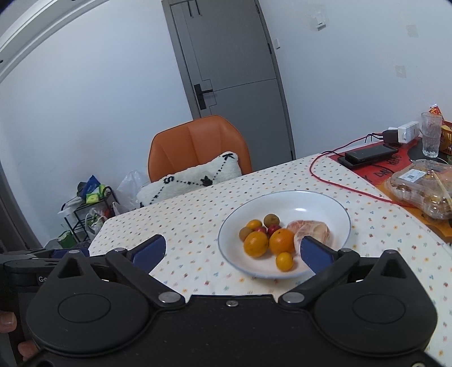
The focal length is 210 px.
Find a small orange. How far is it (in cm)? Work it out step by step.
Pixel: (256, 242)
Edge pixels: (250, 256), (262, 232)
Apparent span = sqrt((262 - 250)^2 + (256 - 232)^2) = 27 px
True span ≈ 4.0 cm
Depth = focal length * true span / apparent span = 210 * 4.0 / 27 = 31.1 cm
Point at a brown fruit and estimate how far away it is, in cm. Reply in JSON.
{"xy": [270, 219], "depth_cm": 35.6}
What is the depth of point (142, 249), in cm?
10.4
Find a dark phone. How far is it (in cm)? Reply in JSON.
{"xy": [378, 152], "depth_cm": 49.1}
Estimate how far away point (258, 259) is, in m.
0.307
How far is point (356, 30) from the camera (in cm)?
68.7
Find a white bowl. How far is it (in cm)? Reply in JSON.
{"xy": [291, 205], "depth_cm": 39.0}
